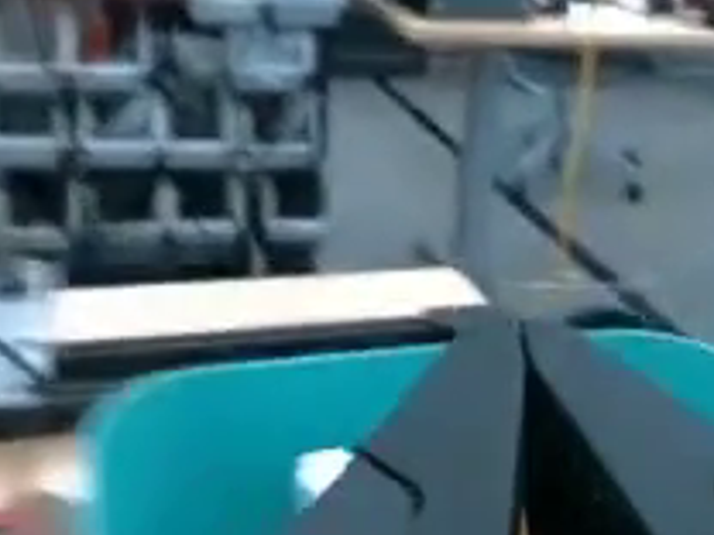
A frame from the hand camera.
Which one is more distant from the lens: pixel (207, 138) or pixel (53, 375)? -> Pixel (207, 138)
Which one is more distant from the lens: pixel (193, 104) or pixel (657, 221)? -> Pixel (657, 221)
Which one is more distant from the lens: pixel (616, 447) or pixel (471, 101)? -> Pixel (471, 101)
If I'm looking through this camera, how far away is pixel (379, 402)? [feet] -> 1.5 ft
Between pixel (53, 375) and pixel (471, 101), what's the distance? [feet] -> 7.0 ft
